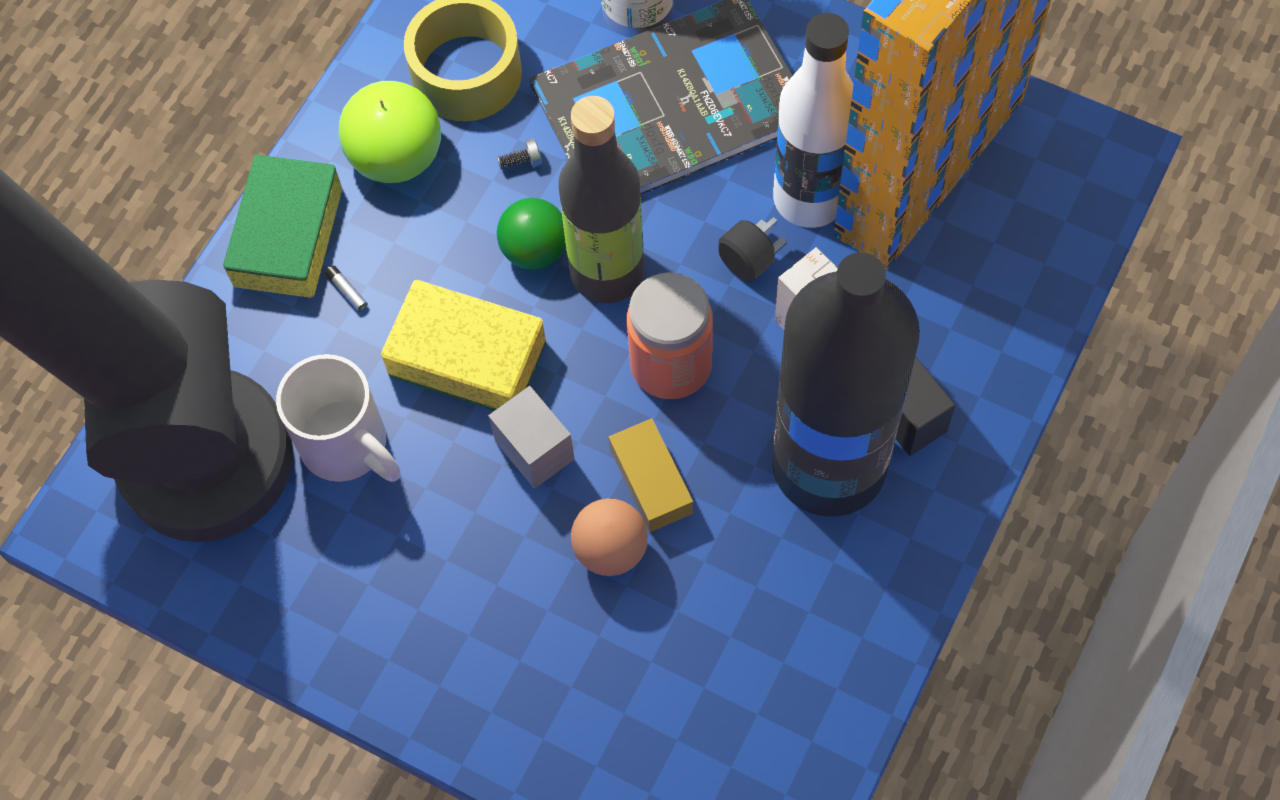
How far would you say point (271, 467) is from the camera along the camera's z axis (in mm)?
1432

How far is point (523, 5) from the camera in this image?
5.366 feet

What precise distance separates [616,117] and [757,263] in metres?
0.187

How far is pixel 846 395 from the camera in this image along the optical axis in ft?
4.052

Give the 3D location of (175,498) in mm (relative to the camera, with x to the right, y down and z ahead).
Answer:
(-346, 73, 1424)

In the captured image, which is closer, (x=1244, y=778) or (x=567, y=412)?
(x=567, y=412)

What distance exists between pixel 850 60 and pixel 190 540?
26.28 inches

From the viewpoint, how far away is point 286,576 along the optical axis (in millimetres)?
1434

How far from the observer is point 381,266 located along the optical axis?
153.8 cm

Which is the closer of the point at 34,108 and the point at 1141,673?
the point at 1141,673

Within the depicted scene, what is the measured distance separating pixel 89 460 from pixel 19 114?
1.445 meters

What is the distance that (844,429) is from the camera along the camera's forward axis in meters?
1.286

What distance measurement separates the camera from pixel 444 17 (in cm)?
159.3

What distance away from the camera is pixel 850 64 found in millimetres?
1602

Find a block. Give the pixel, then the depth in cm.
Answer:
[651, 475], 143.0 cm

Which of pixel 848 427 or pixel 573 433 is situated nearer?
pixel 848 427

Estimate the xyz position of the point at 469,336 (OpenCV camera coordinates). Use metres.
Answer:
(-0.131, -0.049, 1.465)

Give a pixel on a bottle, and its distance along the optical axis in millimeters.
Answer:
(842, 386), 1226 millimeters

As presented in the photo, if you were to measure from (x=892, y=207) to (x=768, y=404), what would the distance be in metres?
0.179
